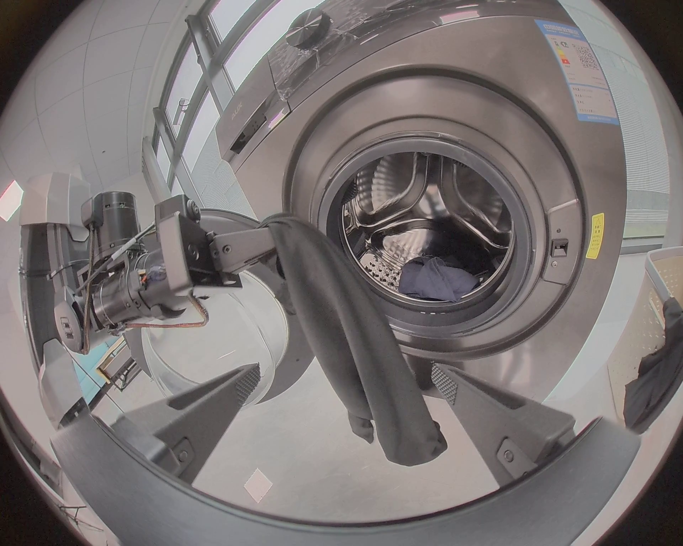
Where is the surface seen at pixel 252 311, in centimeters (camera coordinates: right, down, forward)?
(-16.5, 7.3, 31.7)

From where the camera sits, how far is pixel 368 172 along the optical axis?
50.2cm

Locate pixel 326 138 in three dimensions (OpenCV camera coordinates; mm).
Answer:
(-21, -175, 209)

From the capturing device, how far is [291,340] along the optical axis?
0.367 meters

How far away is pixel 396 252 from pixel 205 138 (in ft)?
6.986

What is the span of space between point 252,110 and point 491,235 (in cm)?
59.1

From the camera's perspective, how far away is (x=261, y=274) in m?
0.311

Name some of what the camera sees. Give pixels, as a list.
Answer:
- hanging garment (355, 333)

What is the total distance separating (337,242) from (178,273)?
0.939ft

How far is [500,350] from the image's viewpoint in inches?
9.37

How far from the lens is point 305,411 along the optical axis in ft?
1.806

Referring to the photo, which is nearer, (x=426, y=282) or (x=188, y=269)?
(x=188, y=269)

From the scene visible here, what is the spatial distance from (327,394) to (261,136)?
74.5 centimetres

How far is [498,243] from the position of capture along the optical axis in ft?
1.332

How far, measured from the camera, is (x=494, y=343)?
0.793 feet

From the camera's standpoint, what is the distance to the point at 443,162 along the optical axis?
0.366 meters

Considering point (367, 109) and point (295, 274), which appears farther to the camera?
point (367, 109)

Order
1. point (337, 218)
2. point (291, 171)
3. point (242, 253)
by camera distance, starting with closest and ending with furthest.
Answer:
point (242, 253) → point (291, 171) → point (337, 218)
